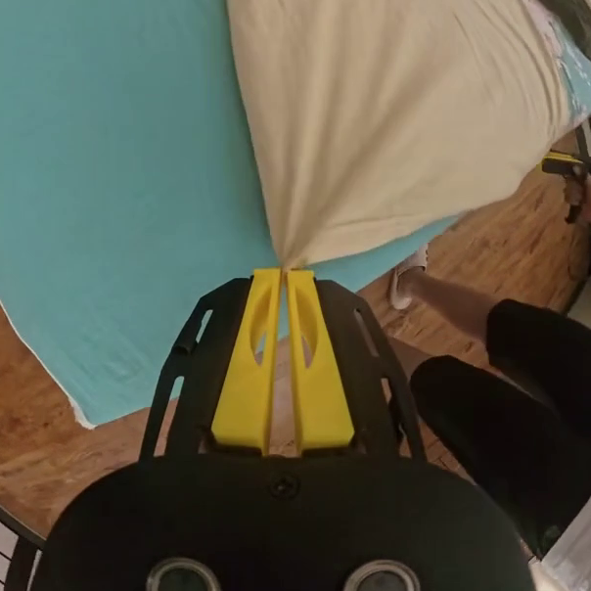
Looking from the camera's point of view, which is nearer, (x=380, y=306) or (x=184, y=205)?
(x=184, y=205)

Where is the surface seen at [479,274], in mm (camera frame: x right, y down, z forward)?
(957, -94, 1246)

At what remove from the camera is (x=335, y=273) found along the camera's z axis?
0.800 ft

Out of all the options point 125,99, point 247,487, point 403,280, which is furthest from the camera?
point 403,280

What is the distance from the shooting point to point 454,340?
4.314 feet

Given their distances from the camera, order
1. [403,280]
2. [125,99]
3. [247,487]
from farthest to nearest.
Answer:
[403,280] > [125,99] > [247,487]

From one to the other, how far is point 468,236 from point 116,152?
1.382 m

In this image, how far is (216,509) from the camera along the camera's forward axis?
0.146ft

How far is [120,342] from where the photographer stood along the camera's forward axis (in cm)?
21.9

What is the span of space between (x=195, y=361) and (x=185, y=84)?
216mm

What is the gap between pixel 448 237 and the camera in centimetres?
110.8

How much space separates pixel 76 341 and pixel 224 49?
292 mm

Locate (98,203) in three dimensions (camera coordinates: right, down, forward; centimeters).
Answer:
(-15.8, -7.1, 17.8)

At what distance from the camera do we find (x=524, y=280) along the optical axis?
1417 millimetres

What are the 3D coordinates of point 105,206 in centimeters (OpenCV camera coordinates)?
(-15.2, -6.8, 18.1)

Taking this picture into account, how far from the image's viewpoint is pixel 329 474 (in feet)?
0.169

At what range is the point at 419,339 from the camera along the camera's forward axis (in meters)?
1.217

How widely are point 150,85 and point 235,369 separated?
0.227m

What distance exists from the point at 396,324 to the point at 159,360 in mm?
1067

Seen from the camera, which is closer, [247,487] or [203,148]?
[247,487]

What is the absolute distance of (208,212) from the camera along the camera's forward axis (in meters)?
0.207

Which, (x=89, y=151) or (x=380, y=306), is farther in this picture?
(x=380, y=306)

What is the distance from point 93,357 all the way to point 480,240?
4.964 feet
